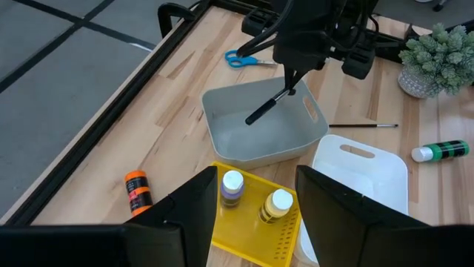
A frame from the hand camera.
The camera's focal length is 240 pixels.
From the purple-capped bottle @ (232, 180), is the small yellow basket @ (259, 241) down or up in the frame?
down
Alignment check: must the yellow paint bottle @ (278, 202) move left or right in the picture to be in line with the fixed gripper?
left
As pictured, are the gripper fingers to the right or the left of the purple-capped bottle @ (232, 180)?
right
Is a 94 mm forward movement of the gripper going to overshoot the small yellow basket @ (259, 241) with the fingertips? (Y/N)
N
